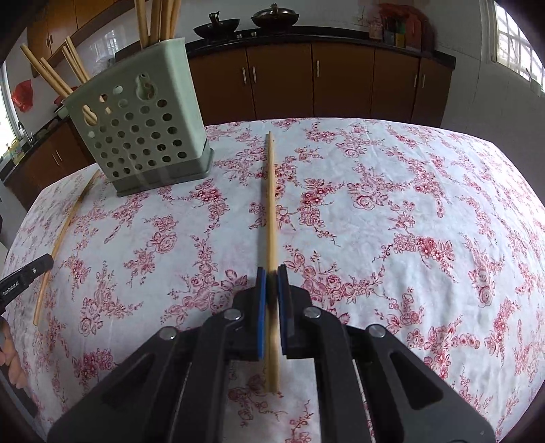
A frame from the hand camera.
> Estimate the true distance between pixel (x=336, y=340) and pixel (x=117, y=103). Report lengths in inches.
9 inches
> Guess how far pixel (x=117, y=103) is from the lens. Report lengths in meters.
0.12 meters
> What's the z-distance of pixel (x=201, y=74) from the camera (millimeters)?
952 millimeters
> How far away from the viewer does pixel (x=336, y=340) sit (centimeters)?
6 centimeters
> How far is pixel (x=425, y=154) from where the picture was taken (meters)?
0.21 meters
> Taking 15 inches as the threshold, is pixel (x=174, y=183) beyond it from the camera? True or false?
False
